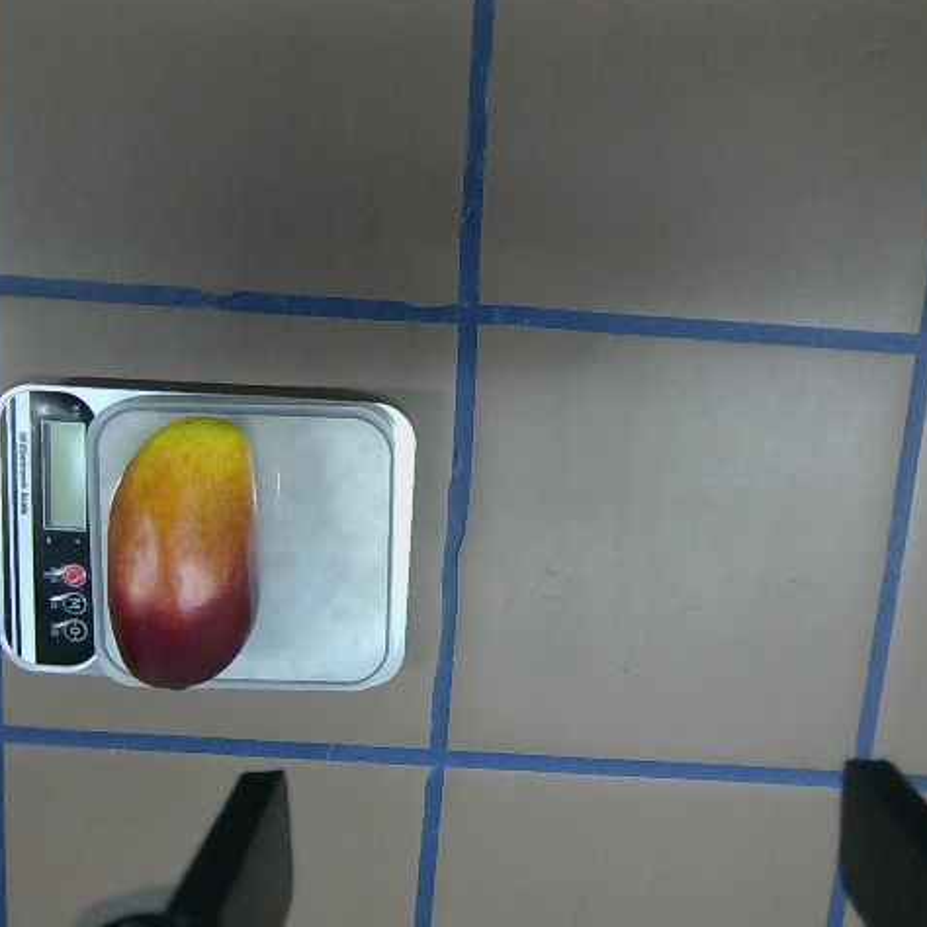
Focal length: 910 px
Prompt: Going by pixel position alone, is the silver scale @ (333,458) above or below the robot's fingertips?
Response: Above.

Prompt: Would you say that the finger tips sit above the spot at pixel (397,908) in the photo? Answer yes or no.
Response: Yes.

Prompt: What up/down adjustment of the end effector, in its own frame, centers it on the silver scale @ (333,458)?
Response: Up 2.8 centimeters.

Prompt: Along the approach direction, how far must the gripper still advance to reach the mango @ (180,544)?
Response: About 22.5 centimeters.

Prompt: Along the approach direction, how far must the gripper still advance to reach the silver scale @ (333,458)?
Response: About 27.6 centimeters.

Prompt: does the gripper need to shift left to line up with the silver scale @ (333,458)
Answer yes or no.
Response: Yes.

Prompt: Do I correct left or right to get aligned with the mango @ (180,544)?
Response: Left.

